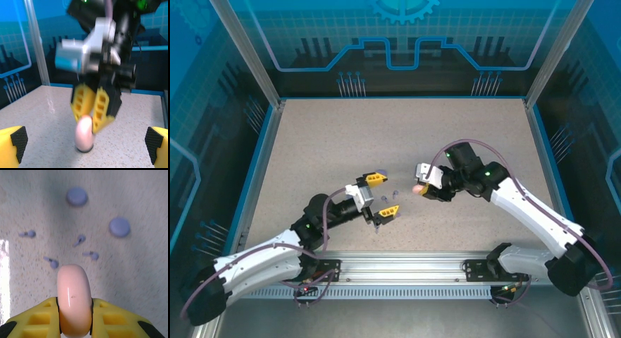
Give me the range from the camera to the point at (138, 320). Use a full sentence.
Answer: The depth of the point at (138, 320) is 0.063 m.
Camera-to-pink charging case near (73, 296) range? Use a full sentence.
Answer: In camera coordinates, the pink charging case near (73, 296) has a depth of 0.076 m.
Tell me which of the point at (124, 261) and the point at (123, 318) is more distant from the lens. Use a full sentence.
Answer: Between the point at (124, 261) and the point at (123, 318), the greater distance from the camera belongs to the point at (124, 261).
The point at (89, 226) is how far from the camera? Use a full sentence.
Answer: The range from the camera to the point at (89, 226) is 0.324 m.
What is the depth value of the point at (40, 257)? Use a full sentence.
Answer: From where the picture was taken, the point at (40, 257) is about 0.282 m away.
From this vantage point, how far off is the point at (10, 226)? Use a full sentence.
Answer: Seen from the camera, the point at (10, 226) lies at a depth of 0.291 m.
